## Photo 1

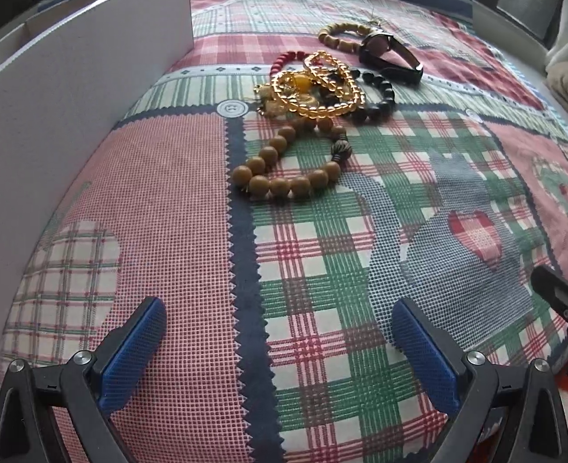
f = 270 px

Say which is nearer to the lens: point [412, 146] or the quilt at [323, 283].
It looks like the quilt at [323, 283] is nearer.

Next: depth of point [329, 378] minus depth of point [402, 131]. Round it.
About -0.09 meters.

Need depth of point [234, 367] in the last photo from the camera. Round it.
0.10 meters from the camera.

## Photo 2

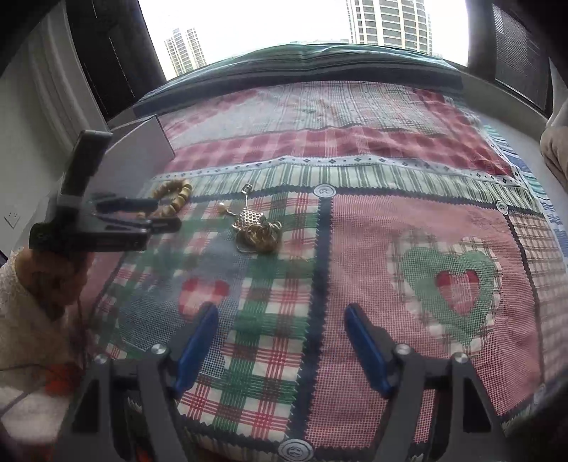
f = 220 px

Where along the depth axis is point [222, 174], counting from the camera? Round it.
Somewhere near 0.29 meters.

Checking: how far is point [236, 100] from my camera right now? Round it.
0.52 meters, roughly.

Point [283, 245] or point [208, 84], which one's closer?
The nearer one is point [283, 245].

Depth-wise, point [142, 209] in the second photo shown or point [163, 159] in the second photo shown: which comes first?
The closer one is point [142, 209] in the second photo shown.

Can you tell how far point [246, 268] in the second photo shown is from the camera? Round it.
0.19 meters from the camera.

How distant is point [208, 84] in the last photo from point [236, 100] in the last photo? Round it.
Roughly 0.16 meters in a straight line.

